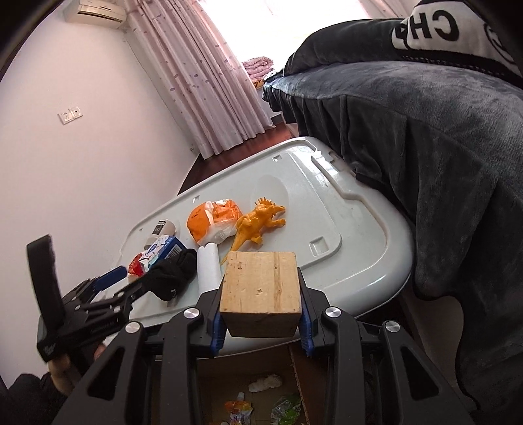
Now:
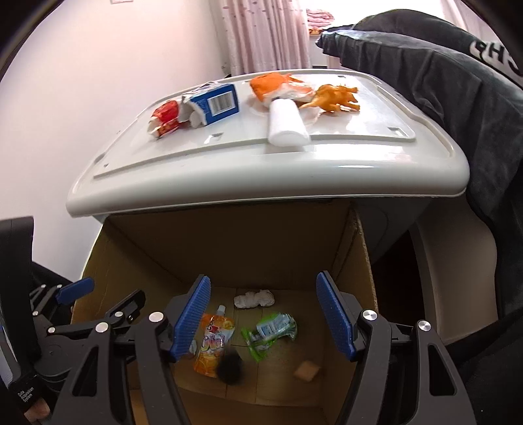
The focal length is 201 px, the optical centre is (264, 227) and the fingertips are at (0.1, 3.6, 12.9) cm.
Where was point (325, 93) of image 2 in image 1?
[242, 229]
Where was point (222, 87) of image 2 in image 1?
[168, 244]
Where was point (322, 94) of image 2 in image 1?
[241, 231]
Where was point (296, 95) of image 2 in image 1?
[223, 234]
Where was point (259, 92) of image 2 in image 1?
[194, 237]
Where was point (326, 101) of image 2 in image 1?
[247, 236]
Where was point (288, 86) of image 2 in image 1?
[214, 226]
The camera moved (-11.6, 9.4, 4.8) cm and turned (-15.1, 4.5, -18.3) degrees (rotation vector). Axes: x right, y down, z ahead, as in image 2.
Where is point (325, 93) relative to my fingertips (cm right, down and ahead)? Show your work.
Match in image 1: (242, 229)
Lens distortion: too large to triangulate
Estimated depth ≈ 20.9 cm
Right of the camera ≈ 7.8 cm
Down from the camera ≈ -17.3 cm
Offset = (right, down, depth) - fingertips = (7.8, -17.3, 20.9) - (0.1, 3.6, 12.9) = (7.7, -20.9, 8.0) cm
Would the fingertips close on that exact spot? no
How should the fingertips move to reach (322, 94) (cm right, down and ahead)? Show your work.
Match in image 1: (241, 231)
Lens distortion: too large to triangulate
Estimated depth ≈ 21.1 cm
Right of the camera ≈ 7.5 cm
Down from the camera ≈ -17.1 cm
Offset = (right, down, depth) - fingertips = (7.5, -17.1, 21.1) - (0.1, 3.6, 12.9) = (7.4, -20.7, 8.2) cm
Would the fingertips close on that exact spot? no
